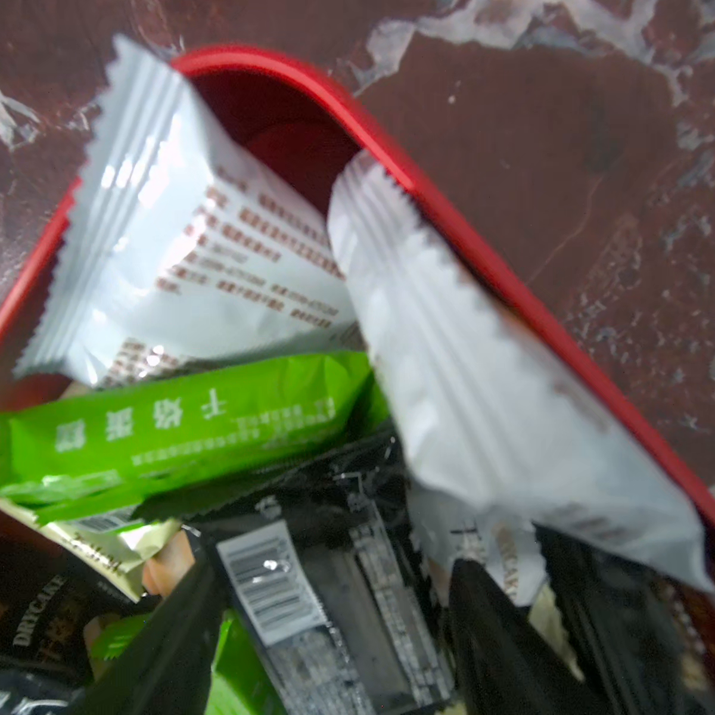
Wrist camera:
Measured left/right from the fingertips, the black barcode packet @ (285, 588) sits 1.0 centimeters to the left.
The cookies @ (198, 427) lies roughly 5.1 centimeters from the fingertips.
